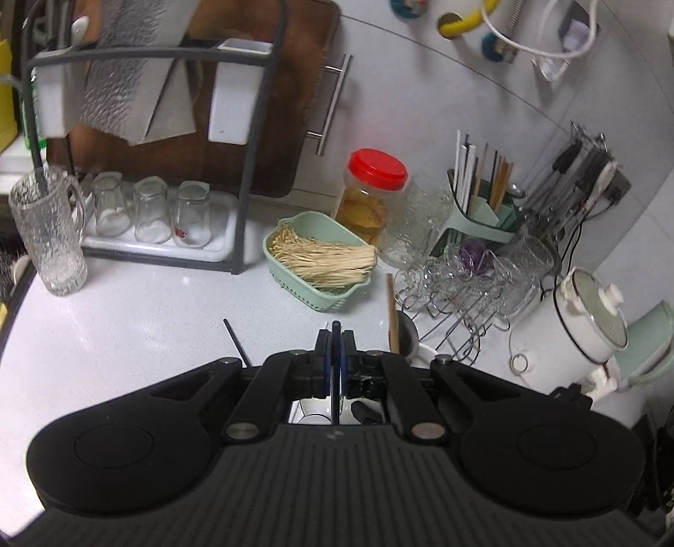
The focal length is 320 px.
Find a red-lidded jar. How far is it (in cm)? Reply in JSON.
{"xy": [375, 177], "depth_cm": 43.1}
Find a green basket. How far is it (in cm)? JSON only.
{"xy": [314, 224], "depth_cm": 48.6}
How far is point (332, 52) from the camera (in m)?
0.37
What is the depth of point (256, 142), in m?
0.30
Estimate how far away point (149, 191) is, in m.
0.37
